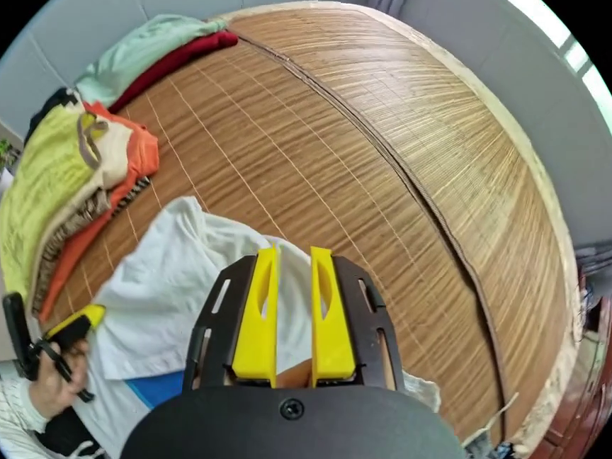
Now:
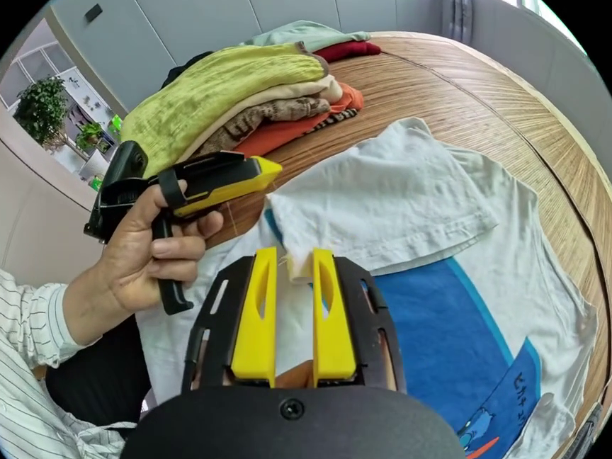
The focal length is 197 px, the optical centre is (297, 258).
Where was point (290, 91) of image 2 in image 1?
[68, 210]
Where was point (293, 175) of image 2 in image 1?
[99, 283]
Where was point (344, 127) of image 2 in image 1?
[135, 208]
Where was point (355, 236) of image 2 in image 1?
[135, 353]
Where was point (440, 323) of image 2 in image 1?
hidden
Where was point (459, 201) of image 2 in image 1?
hidden
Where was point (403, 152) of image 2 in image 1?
[159, 265]
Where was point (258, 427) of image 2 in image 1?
on the gripper
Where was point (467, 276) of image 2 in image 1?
hidden
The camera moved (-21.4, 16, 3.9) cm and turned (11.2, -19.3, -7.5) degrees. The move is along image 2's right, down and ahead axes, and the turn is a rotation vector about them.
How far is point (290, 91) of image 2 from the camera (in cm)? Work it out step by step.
In image 1: (68, 210)
Lens distortion: too large to triangulate
Depth ≈ 20.5 cm
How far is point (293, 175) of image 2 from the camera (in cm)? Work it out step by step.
In image 1: (99, 283)
Lens distortion: too large to triangulate
Depth ≈ 24.5 cm
